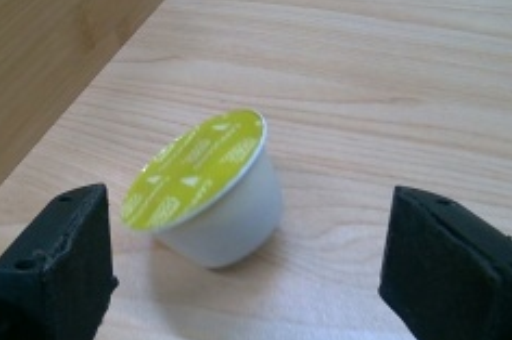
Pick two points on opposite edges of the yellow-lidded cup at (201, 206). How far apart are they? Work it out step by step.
Physical span ≈ 4.0 cm
Opposite edges: (166, 242), (264, 144)
Span in the image = sqrt((264 - 166)^2 + (242 - 144)^2) = 139 px
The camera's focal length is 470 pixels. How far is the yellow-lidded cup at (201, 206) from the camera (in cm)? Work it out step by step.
Depth = focal length * physical span / span in the image = 470 * 4.0 / 139 = 13.5 cm
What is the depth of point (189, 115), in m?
0.208
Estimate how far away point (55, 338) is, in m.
0.063
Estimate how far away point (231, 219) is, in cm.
13.3
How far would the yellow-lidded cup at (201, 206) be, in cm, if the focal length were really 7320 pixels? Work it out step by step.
Depth = focal length * physical span / span in the image = 7320 * 4.0 / 139 = 210.6 cm
